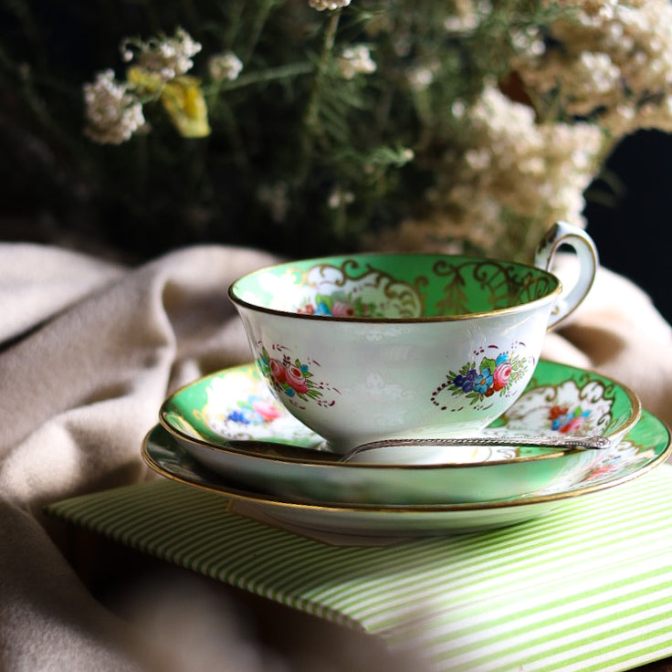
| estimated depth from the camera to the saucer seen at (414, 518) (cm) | 48.8 |
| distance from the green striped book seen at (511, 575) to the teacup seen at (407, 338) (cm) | 8.0 |
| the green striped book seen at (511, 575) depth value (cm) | 48.7 |
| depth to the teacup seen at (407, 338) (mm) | 521 |
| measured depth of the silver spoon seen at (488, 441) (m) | 0.529 |
